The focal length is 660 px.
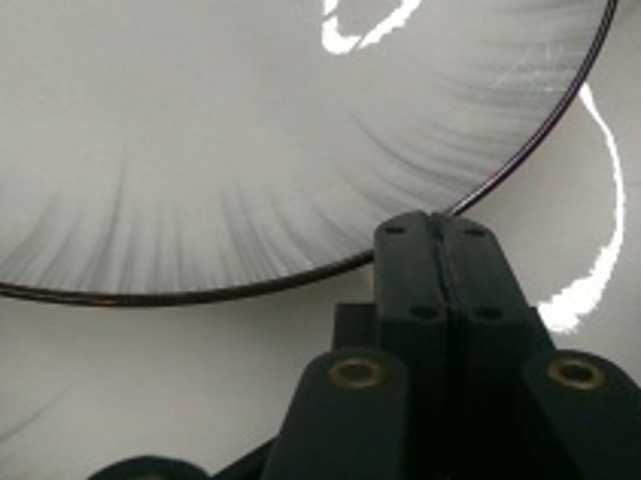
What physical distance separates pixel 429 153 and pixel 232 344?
58mm

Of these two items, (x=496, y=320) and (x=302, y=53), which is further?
(x=302, y=53)

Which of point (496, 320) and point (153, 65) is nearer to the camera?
point (496, 320)

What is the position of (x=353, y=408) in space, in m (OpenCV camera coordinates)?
(0.003, 0.017, 0.065)

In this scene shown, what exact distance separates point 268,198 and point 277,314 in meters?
0.030

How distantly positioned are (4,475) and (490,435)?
0.219 feet

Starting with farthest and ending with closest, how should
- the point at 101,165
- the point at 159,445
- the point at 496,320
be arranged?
the point at 101,165 > the point at 159,445 > the point at 496,320

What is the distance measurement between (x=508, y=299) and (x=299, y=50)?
101 millimetres

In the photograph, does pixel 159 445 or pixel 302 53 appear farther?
pixel 302 53

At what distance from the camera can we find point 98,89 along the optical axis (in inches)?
6.05

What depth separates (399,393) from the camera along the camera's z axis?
6.7cm

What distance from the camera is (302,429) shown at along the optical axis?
6.3 cm

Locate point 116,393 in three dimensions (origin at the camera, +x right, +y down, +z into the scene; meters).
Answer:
(-0.036, 0.028, 0.122)

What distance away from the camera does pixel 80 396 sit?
121 millimetres

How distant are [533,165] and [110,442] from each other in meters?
0.100

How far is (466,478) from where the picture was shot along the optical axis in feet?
0.255

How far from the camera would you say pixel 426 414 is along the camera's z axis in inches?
3.04

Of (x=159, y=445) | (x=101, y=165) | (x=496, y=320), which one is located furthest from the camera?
(x=101, y=165)

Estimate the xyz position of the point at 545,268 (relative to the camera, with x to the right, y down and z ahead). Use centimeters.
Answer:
(4.6, 0.6, 13.2)

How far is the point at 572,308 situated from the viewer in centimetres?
12.9

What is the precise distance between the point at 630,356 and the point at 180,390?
3.34 inches

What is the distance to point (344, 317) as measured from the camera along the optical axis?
89mm

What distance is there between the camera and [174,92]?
0.509 ft
